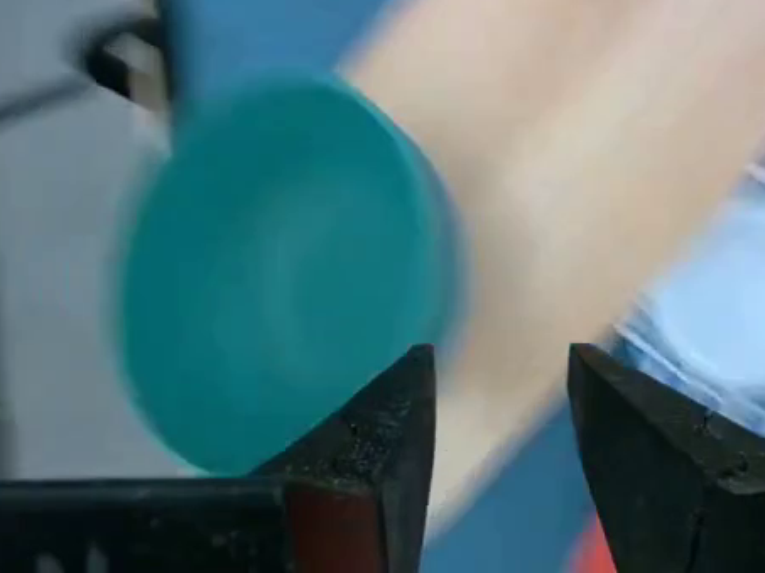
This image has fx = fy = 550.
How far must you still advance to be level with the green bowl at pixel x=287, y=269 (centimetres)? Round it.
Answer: Around 16 centimetres.
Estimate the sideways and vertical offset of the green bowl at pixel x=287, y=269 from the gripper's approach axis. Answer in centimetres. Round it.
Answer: Left by 9 centimetres; down by 4 centimetres.
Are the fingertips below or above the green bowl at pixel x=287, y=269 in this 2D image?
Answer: Below.
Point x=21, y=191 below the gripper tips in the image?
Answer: No.
